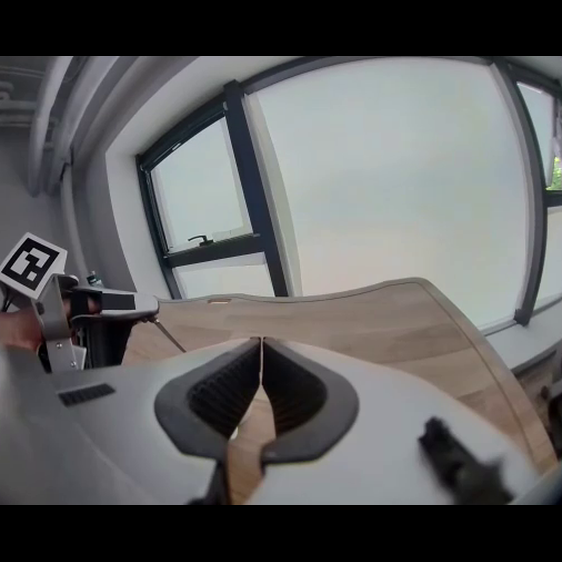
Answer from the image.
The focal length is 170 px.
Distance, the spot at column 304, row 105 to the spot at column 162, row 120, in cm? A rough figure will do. Approx. 85 centimetres
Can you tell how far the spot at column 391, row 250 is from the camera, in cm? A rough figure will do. Approx. 74 centimetres
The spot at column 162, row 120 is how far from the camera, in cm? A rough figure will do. Approx. 59 centimetres
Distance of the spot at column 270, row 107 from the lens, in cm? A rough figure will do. Approx. 59 centimetres
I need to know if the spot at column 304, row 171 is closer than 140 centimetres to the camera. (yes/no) Yes
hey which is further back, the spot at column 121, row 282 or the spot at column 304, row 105 The spot at column 121, row 282
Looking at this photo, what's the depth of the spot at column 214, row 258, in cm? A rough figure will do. Approx. 99 centimetres
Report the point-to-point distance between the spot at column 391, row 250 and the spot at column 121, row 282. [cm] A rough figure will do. Approx. 177 centimetres
